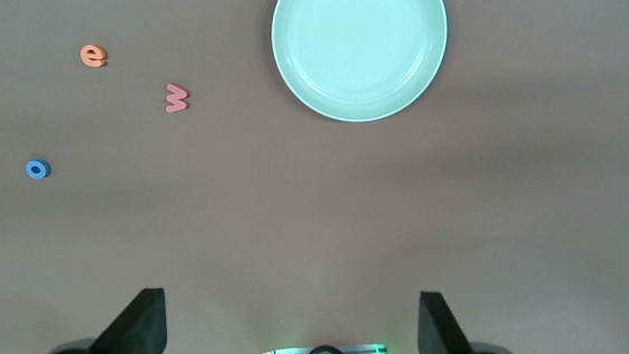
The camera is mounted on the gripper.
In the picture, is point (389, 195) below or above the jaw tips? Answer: above
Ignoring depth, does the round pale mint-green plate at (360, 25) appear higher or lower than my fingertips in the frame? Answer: higher
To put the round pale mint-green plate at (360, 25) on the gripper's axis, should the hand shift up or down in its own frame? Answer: up
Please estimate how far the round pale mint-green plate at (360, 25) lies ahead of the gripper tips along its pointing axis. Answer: 35 cm
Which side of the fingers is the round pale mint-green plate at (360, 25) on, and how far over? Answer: 6 cm to the right
